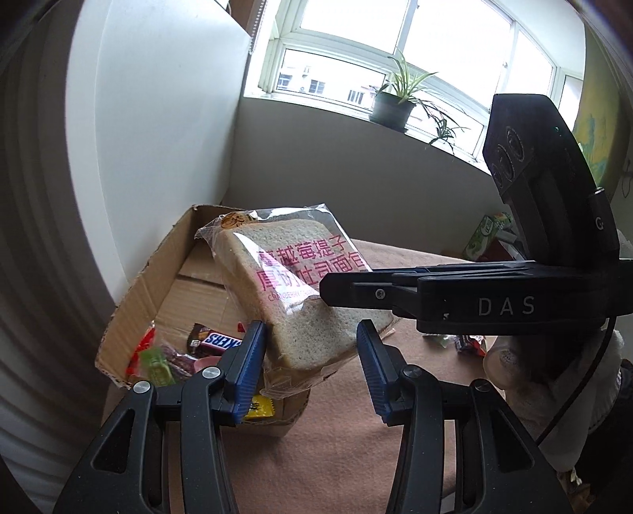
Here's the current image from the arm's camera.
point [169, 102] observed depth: 217 mm
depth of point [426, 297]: 66 mm
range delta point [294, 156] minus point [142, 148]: 532 mm
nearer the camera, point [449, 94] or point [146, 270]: point [146, 270]
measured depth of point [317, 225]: 157 mm
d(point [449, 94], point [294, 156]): 1318 mm
